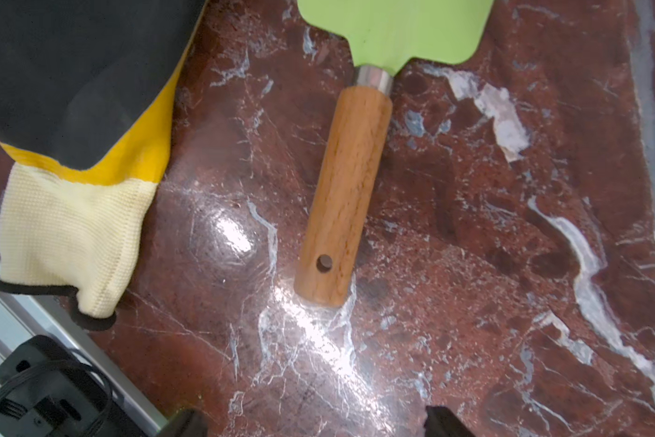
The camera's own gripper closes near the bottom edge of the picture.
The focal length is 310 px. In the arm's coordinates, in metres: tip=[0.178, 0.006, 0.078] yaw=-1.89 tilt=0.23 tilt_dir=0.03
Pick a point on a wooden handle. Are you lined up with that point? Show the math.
Wooden handle: pixel (343, 195)
Spot straight below the gripper: (323, 312)
Gap right in the image ≈ 0.009 m
Gap up in the image ≈ 0.061 m
Image right, in the arm's axes = (cos(yaw), sin(yaw)) = (cos(-1.89), sin(-1.89)) = (-0.314, -0.949)
Image up, in the arm's axes = (-sin(yaw), cos(yaw)) = (0.949, -0.314)
Move = gap right * image right + gap up * image up = 0.009 * (-0.314, -0.949) + 0.061 * (0.949, -0.314) = (0.055, -0.028) m
New position = tip + move = (0.178, 0.006) + (0.055, -0.028) = (0.233, -0.022) m
Distance to move = sqrt(0.055^2 + (-0.028)^2) = 0.062 m
Lined up (within 0.02 m)? 0.062 >= 0.02, so no
